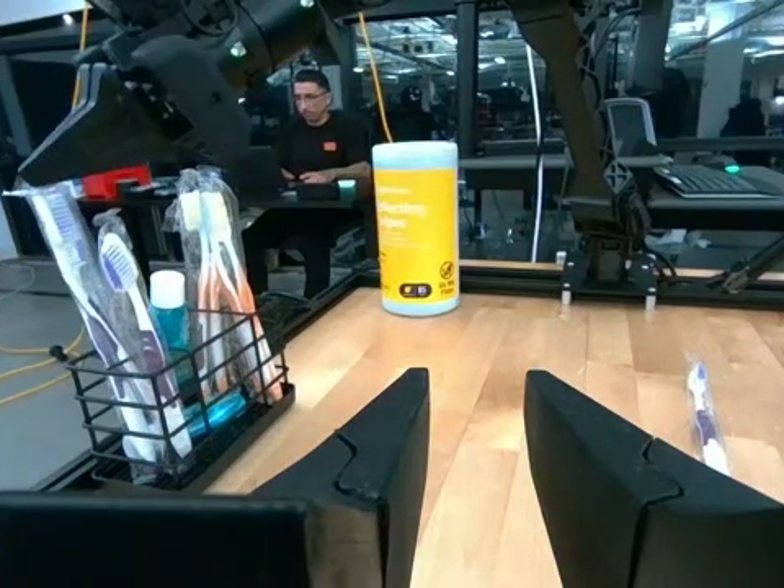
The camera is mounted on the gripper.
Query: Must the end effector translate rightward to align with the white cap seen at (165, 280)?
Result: No.
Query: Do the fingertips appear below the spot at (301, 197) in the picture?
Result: Yes.
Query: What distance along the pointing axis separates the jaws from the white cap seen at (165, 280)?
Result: 26.3 centimeters.
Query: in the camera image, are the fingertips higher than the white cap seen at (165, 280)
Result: No.
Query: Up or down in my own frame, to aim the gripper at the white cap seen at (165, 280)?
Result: Down.
